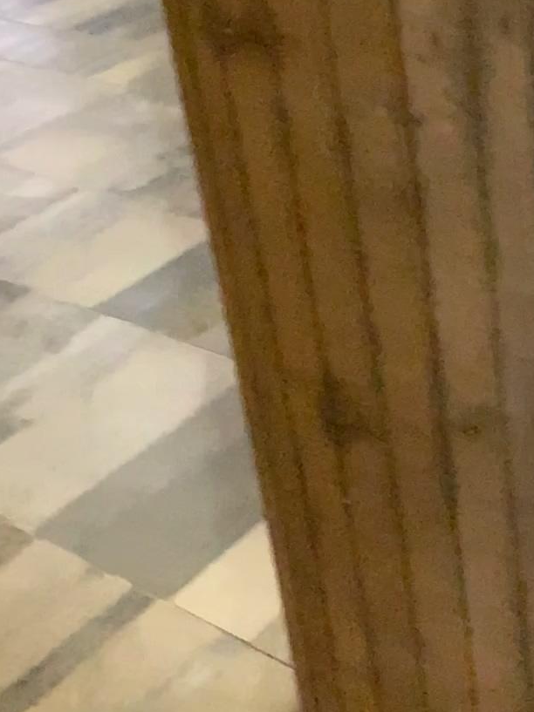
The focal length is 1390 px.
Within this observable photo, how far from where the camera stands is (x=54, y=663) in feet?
7.31

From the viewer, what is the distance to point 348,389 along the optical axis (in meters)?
1.44

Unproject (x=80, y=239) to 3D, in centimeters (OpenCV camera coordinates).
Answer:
(-47, -30, 354)

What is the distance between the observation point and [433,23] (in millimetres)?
1200

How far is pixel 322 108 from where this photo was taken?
4.17 ft

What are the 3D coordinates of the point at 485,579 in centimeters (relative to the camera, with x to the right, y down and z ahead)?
(24, 25, 155)

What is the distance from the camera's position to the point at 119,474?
2632 millimetres

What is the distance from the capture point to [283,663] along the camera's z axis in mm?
2103

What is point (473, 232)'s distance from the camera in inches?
51.8

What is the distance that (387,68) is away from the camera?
4.03 feet

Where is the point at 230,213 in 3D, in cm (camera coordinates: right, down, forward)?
(-4, -15, 142)

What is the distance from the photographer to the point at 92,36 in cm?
495
